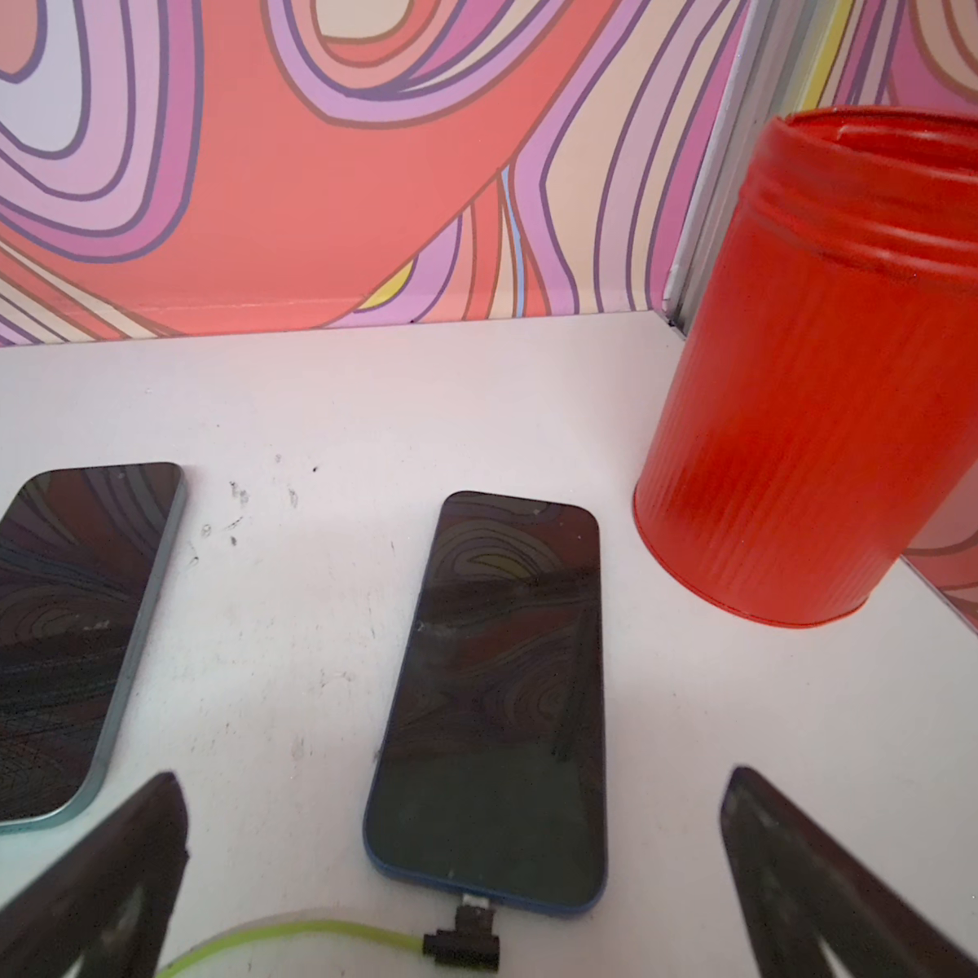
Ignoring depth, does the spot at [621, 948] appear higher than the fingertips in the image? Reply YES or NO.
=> NO
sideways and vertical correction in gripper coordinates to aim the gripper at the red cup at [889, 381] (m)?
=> Right 0.126 metres; up 0.042 metres
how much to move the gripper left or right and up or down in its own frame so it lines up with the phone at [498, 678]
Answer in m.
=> Right 0.013 metres; down 0.055 metres
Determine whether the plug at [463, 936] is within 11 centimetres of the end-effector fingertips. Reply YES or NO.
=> YES
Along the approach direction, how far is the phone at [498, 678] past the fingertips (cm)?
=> 8.3 centimetres
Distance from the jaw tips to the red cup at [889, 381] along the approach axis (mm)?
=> 95 millimetres
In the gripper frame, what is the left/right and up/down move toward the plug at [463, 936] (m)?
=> Right 0.001 metres; down 0.075 metres
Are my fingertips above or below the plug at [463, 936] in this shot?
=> Above
